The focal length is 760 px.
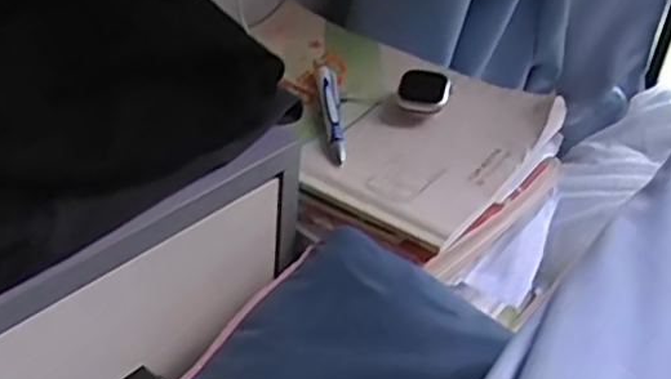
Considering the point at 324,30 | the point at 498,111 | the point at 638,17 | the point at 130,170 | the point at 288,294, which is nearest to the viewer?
the point at 130,170

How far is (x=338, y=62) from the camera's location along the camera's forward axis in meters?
0.69

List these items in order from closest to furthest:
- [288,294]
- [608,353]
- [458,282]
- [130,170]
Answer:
[608,353]
[130,170]
[288,294]
[458,282]

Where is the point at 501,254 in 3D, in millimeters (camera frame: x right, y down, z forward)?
(134, 53, 619)

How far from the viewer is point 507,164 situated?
592mm

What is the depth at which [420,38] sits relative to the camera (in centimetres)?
80.3

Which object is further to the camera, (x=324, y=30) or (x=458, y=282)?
(x=324, y=30)

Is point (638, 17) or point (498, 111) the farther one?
point (638, 17)

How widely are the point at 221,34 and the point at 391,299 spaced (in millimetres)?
203

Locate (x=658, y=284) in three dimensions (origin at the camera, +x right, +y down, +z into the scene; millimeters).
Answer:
(172, 51, 412)

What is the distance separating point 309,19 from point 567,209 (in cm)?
32.6

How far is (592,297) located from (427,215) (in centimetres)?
14.5

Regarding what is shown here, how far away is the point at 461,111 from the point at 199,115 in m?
0.27

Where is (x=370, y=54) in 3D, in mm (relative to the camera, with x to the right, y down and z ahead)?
(33, -126, 716)

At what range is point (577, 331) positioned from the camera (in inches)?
15.52

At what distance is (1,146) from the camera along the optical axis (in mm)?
403

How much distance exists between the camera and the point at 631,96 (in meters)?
0.93

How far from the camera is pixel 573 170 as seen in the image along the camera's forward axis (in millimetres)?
837

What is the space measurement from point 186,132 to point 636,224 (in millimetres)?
264

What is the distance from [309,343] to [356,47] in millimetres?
359

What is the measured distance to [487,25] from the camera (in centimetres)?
80.0

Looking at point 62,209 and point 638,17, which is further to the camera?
point 638,17

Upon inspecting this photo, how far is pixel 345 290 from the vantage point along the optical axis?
0.47 m
